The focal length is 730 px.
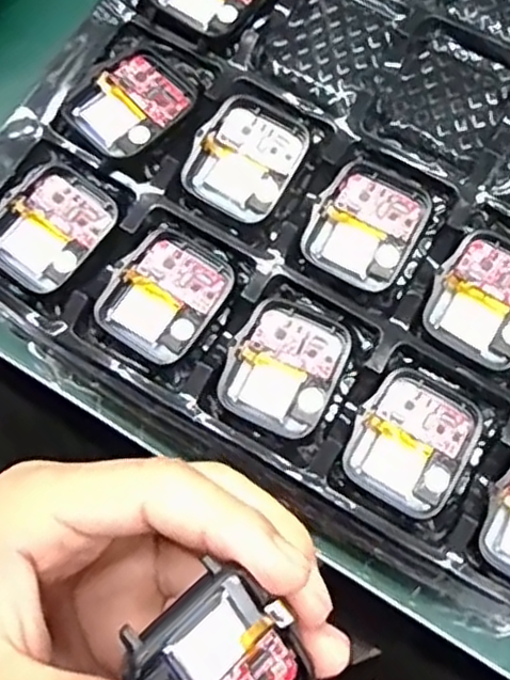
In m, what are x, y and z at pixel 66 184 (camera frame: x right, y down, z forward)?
(-0.067, -0.058, 0.274)

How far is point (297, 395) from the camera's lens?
9.82 inches

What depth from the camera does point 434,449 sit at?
24.0cm

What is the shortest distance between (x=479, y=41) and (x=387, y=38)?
3.5 cm

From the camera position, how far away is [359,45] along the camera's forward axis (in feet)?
0.885

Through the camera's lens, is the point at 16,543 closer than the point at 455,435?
Yes

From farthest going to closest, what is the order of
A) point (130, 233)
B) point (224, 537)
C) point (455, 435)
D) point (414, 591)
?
1. point (414, 591)
2. point (130, 233)
3. point (455, 435)
4. point (224, 537)

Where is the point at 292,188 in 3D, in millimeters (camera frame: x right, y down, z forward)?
(15, -55, 260)

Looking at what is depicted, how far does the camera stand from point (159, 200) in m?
0.266

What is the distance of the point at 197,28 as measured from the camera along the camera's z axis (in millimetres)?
275

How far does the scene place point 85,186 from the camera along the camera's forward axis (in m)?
0.276

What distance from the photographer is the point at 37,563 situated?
0.201 meters

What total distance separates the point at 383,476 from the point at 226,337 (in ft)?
0.232

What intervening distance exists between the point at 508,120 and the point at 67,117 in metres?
0.162

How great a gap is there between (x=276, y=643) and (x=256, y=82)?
0.191 m

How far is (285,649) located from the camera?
18.7 cm

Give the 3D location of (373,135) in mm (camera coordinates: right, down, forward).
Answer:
(44, -76, 260)

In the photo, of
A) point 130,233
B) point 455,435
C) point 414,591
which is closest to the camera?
point 455,435

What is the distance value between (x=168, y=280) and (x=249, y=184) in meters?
0.046

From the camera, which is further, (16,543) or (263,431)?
(263,431)

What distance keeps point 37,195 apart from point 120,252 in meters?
0.039

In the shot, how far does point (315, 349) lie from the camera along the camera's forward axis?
0.252 m
